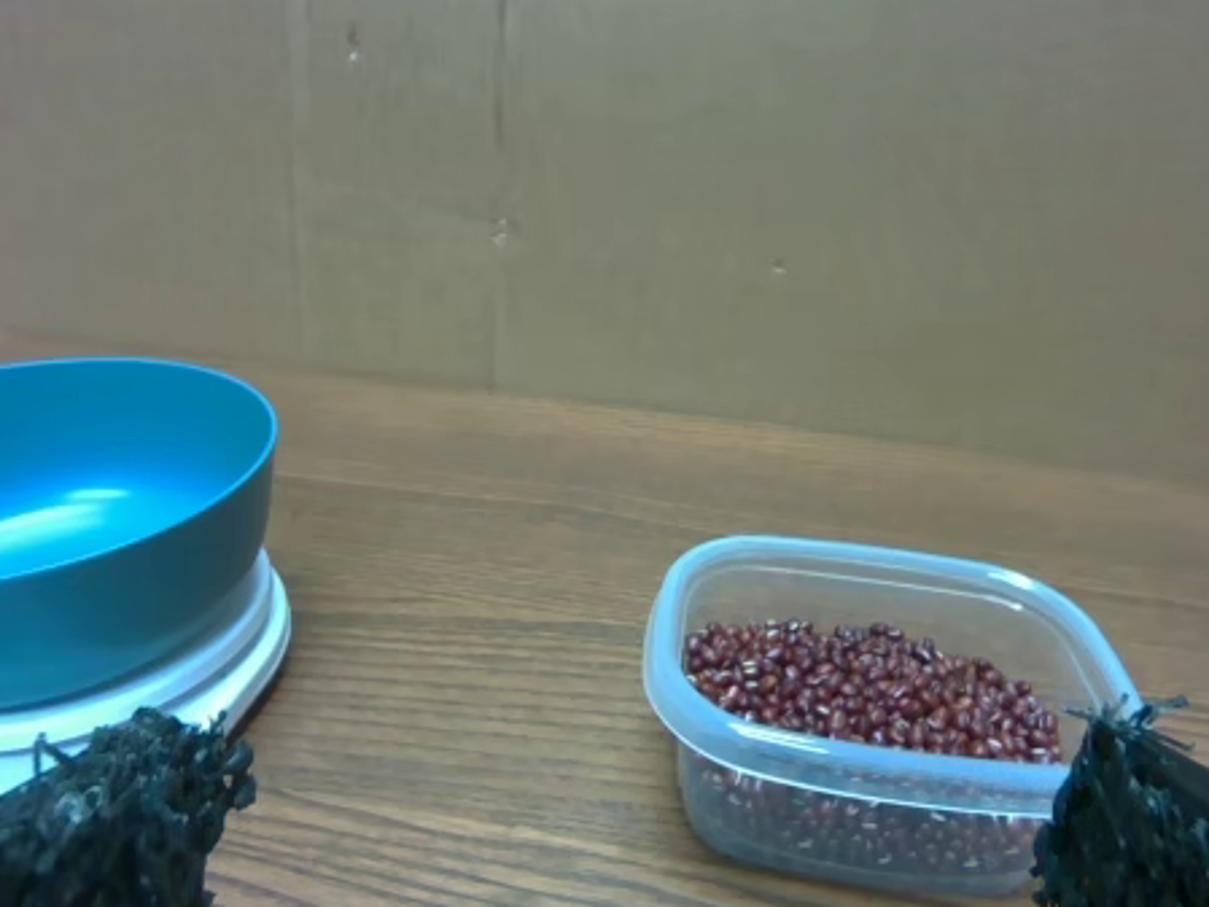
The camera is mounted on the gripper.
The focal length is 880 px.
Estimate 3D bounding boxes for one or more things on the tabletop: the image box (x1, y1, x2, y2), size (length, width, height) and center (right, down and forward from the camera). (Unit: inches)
clear plastic container: [644, 536, 1142, 896]; [6.0, 4.4, 2.8]; [3.6, 3.8, 11.8] in

